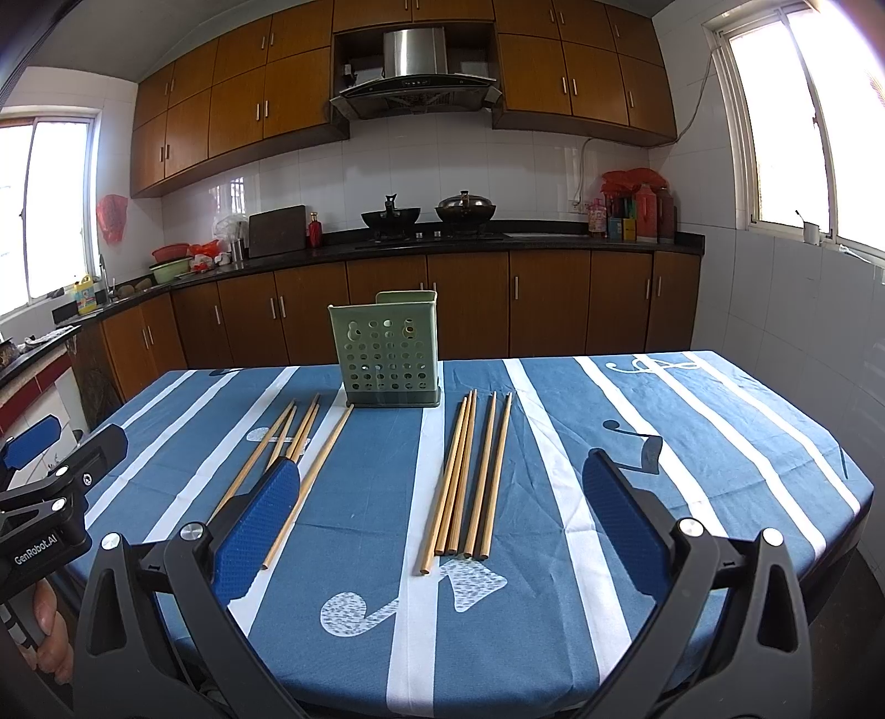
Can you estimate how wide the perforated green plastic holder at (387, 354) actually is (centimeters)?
Roughly 12.7 centimeters.
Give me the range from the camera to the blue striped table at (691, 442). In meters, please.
I'd estimate 0.315 meters.
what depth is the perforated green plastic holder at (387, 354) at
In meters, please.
Its depth is about 0.414 meters.
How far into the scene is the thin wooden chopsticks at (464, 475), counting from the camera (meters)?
The camera is 0.312 meters from the thin wooden chopsticks at (464, 475).
